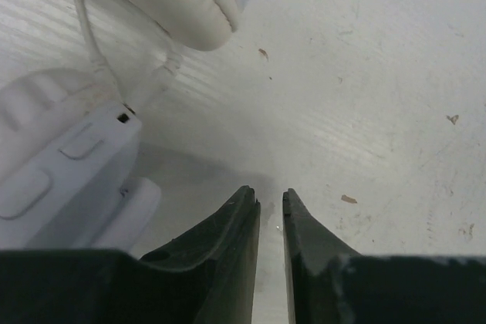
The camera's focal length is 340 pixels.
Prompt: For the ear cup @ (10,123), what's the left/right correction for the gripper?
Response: Left 0.050m

